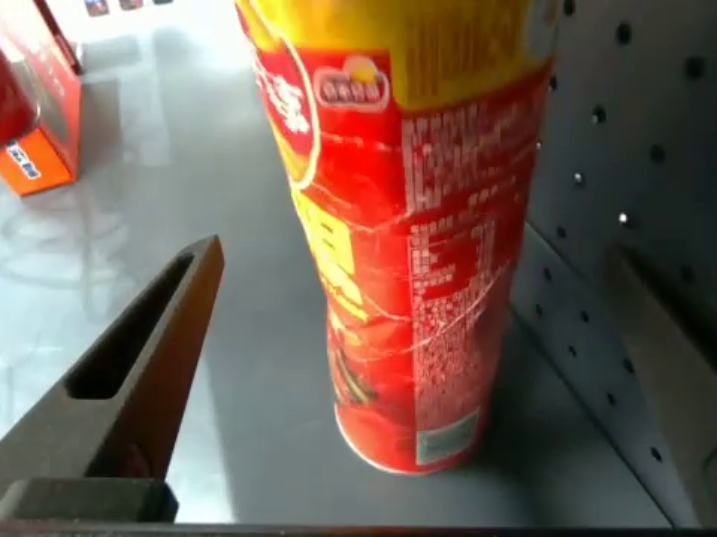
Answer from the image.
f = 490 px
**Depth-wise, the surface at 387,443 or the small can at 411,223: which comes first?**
the small can at 411,223

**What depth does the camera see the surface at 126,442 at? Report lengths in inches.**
3.1 inches

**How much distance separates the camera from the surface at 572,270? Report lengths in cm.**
20.0 centimeters

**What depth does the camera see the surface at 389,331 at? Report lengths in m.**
0.126 meters

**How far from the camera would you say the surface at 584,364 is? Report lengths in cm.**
20.8 centimeters

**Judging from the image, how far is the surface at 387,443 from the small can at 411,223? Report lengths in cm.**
11.0 centimeters

